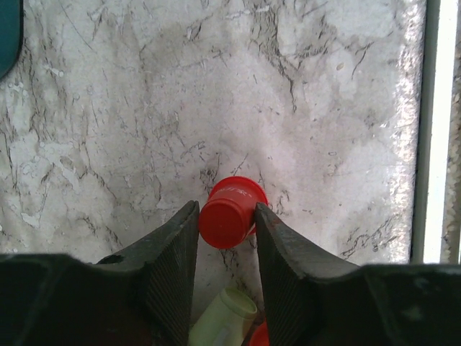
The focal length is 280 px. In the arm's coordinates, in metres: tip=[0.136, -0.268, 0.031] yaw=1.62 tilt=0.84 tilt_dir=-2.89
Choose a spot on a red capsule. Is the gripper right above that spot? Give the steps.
Red capsule: pixel (232, 206)
Spot straight below the gripper: (218, 207)
Error right in the image ≈ 0.011 m
Error up in the image ≈ 0.003 m
Image right, in the arm's axes = (cos(yaw), sin(yaw)) = (cos(1.62), sin(1.62)) = (-0.049, 0.999)
Image up, in the arm's axes = (-sin(yaw), cos(yaw)) = (-0.999, -0.049)
Move = error right * image right + error up * image up = 0.011 * (-0.049, 0.999) + 0.003 * (-0.999, -0.049) = (-0.004, 0.011) m
Target = tip + move = (0.136, -0.268) + (-0.004, 0.011) = (0.132, -0.257) m
Distance to move = sqrt((-0.004)^2 + 0.011^2) = 0.012 m
Lined up (within 0.02 m)? 0.012 < 0.02, so yes
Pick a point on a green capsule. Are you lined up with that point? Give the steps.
Green capsule: pixel (225, 316)
Spot straight below the gripper: (218, 207)
Error right in the image ≈ 0.003 m
Error up in the image ≈ -0.060 m
Image right, in the arm's axes = (cos(yaw), sin(yaw)) = (cos(1.62), sin(1.62)) = (-0.049, 0.999)
Image up, in the arm's axes = (-sin(yaw), cos(yaw)) = (-0.999, -0.049)
Move = error right * image right + error up * image up = 0.003 * (-0.049, 0.999) + (-0.060) * (-0.999, -0.049) = (0.060, 0.006) m
Target = tip + move = (0.136, -0.268) + (0.060, 0.006) = (0.196, -0.262) m
Distance to move = sqrt(0.060^2 + 0.006^2) = 0.060 m
Lined up (within 0.02 m)? 0.060 >= 0.02, so no
